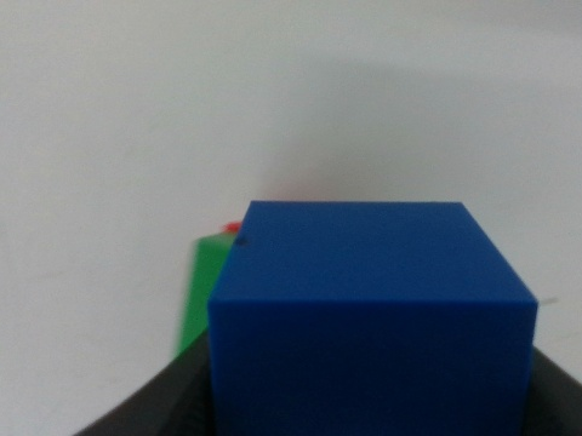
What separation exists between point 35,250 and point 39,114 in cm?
7.2

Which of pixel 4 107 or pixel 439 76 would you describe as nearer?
pixel 439 76

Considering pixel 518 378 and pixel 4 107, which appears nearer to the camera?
pixel 518 378

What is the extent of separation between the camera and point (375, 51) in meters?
0.282

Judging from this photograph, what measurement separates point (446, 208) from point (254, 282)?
70 millimetres

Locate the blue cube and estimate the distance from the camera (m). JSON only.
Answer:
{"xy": [372, 317], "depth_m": 0.089}

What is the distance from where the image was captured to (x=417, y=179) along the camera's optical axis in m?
0.279

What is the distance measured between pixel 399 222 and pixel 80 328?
8.81 inches

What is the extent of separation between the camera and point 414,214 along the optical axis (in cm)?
13.8

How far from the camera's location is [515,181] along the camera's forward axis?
10.75 inches

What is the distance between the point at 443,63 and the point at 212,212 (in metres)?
0.142

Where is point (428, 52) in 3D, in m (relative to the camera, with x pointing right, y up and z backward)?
(0.071, 0.085, -0.279)

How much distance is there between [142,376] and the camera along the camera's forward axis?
29.4 centimetres

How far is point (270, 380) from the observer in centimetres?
9.1

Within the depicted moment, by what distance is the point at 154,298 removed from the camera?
0.963 ft

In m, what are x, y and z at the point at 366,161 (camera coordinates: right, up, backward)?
(0.039, 0.029, -0.281)

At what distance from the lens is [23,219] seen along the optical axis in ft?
0.989

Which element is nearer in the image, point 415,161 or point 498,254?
point 498,254
